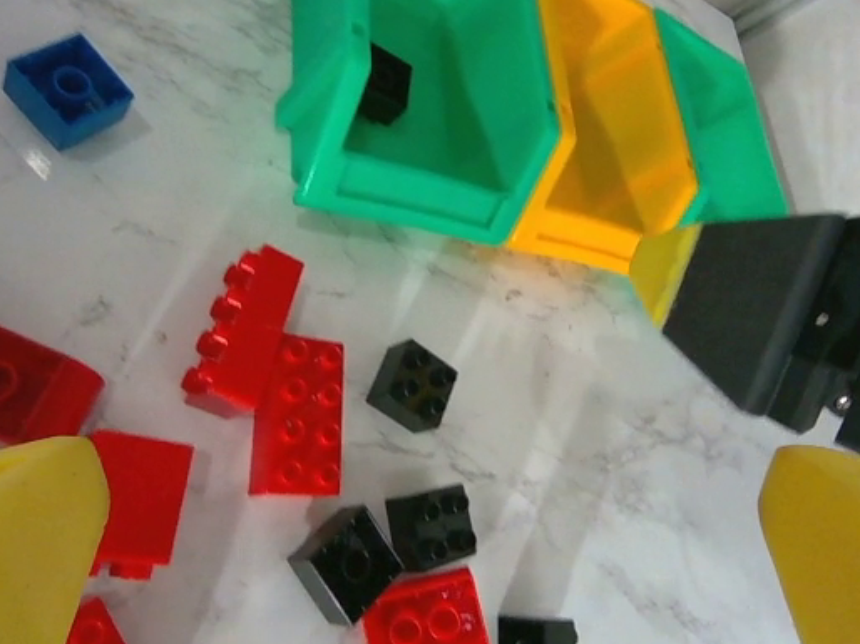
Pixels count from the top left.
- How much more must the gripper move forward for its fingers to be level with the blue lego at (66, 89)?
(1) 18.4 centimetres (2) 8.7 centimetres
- 1
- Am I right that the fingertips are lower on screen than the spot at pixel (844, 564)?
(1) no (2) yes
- 1
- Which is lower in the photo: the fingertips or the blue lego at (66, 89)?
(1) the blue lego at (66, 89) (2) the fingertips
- 2
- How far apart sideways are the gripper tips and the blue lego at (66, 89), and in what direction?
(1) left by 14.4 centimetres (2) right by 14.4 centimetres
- 1
